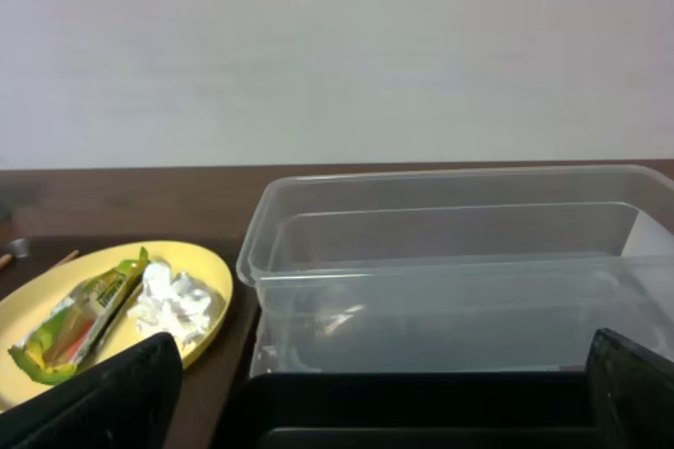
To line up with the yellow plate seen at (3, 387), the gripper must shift left.
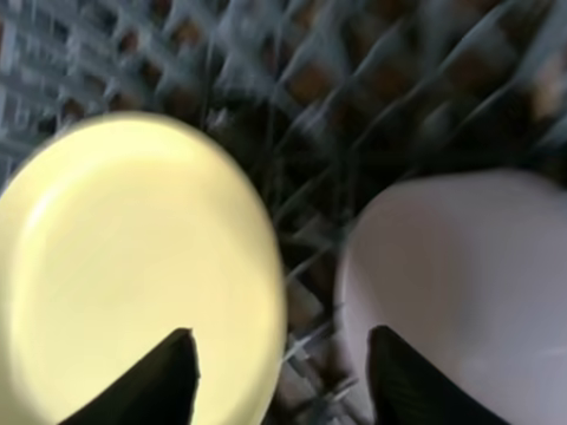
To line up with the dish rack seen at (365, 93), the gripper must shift right.
